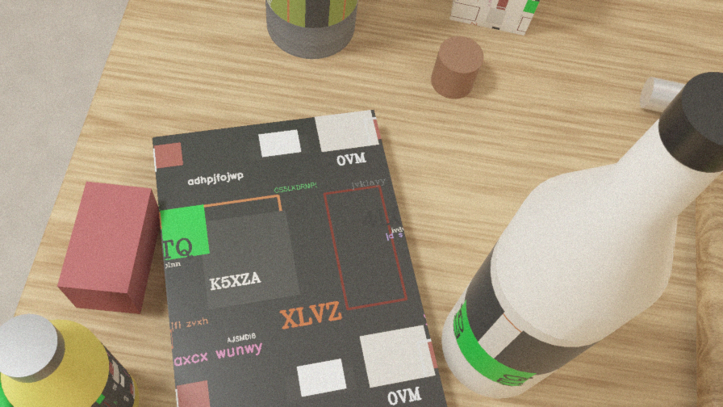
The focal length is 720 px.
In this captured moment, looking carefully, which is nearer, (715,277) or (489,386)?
(489,386)

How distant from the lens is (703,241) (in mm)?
537

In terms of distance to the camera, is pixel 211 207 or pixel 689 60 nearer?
pixel 211 207

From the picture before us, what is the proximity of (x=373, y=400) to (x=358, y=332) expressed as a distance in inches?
1.77

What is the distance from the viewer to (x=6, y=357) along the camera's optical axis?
33.3 cm

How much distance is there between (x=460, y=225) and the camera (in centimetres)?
54.6

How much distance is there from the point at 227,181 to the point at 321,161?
7.0cm

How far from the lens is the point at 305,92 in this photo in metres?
0.586

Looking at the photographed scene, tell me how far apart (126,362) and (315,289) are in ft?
0.444

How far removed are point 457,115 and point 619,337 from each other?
212mm

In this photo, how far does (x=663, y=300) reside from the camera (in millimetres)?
534

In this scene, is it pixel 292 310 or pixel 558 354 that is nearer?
pixel 558 354

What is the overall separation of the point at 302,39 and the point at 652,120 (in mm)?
301

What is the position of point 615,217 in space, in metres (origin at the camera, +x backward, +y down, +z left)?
(-0.291, 0.006, -0.103)

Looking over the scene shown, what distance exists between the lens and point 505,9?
0.608 meters

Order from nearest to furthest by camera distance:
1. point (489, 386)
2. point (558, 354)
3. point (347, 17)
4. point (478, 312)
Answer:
point (558, 354)
point (478, 312)
point (489, 386)
point (347, 17)

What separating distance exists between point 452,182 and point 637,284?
0.855ft

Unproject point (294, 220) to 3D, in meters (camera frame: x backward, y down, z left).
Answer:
(-0.508, 0.012, 0.048)

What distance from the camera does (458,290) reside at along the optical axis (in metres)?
0.523

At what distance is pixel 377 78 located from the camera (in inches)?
23.56

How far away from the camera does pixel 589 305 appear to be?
0.320m

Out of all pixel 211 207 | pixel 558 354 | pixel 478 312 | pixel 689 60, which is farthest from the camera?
pixel 689 60

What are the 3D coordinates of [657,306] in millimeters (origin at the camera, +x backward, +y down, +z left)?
(-531, 76, -219)
